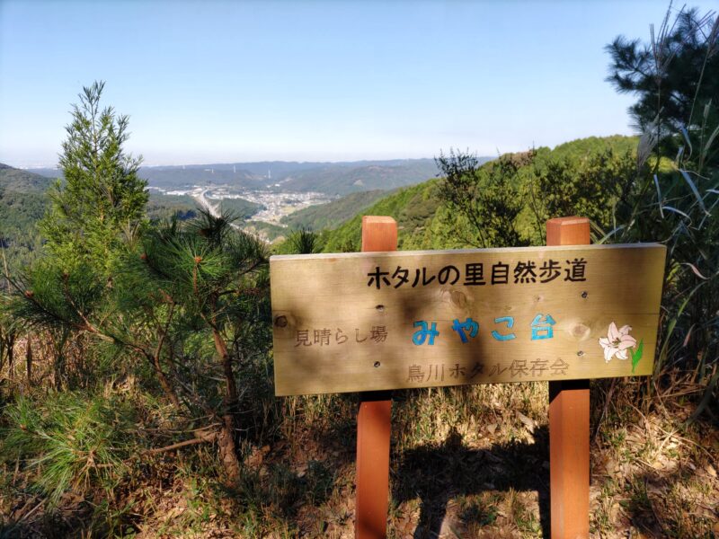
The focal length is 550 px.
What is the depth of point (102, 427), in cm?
148.9
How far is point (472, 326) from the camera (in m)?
1.28
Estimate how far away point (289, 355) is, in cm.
125.0
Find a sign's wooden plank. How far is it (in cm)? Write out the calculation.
Pixel: (461, 305)
Opposite edges: (275, 327), (658, 305)
Apparent size = √((658 - 275)² + (327 - 305)²) = 384 px
Real size ≈ 88.0 cm
Depth = focal length × real size / apparent size = 550 × 88.0 / 384 = 126.0 cm
